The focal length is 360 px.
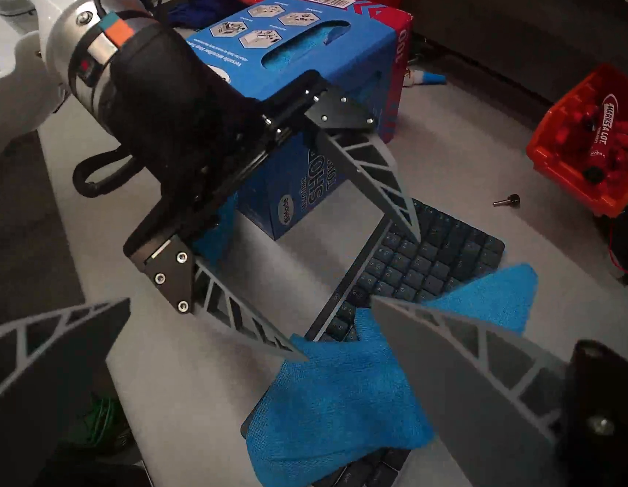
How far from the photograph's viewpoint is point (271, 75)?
31.0cm

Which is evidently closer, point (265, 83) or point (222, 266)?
point (265, 83)

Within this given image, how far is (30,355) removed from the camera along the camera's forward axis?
2.37 inches

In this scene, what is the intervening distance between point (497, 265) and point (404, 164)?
0.584 ft

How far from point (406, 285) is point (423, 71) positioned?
0.396 m

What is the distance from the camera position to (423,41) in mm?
635

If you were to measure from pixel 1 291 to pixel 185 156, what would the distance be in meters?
1.680

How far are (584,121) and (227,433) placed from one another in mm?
437

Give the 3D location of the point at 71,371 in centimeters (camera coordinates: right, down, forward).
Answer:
(-5.5, 3.1, 7.4)

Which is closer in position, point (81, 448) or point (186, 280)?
point (186, 280)

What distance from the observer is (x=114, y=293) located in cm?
39.3

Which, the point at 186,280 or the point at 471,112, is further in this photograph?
the point at 471,112

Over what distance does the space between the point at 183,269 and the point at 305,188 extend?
255mm

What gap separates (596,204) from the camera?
1.041 feet

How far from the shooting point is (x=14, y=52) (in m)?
0.194

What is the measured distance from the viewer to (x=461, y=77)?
1.969 feet

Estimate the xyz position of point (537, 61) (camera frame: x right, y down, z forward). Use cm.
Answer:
(29.1, -22.4, 42.8)

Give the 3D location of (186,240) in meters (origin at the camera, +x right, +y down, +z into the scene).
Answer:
(-0.066, -0.001, 0.182)

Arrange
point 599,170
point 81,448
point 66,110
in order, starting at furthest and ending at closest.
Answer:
point 81,448
point 66,110
point 599,170

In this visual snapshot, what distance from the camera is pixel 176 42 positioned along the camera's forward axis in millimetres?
125

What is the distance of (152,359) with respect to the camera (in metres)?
0.353

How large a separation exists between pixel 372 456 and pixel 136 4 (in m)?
0.374

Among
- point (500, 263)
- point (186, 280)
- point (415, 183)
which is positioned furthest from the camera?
point (415, 183)
